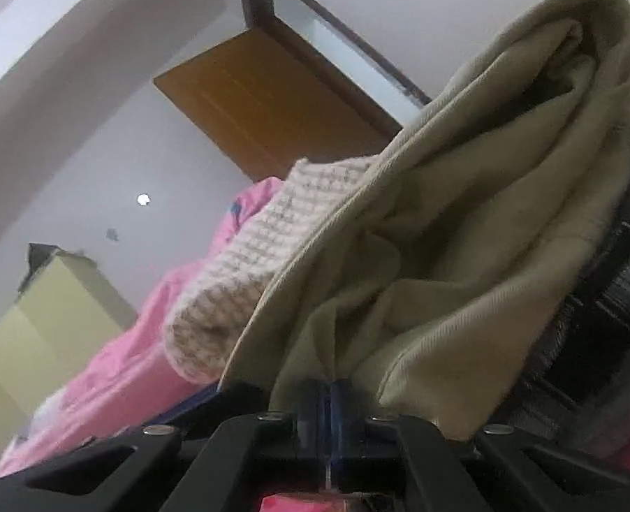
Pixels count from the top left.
Q: Give me the depth of point (6, 196). (in meters) Just the number.
A: 2.75
Q: Is it point (402, 265) or point (250, 107) that's closer to the camera?
A: point (402, 265)
Q: how much further is point (75, 139) than point (350, 34) from the cam
(in meters) Just the number.
A: 0.71
Q: Tell me the distance from the viewpoint to point (184, 8). (in meters) Just the number.
A: 2.78
Q: Need depth of point (151, 230) from the camera. (in meters) Just the number.
A: 2.80
Q: Compute the norm of the vector from point (350, 34) to point (151, 230). (in meters) Just the number.
A: 1.51
Q: How far apart, point to point, are point (184, 8) and point (75, 139), in meters? Just the number.
A: 0.99
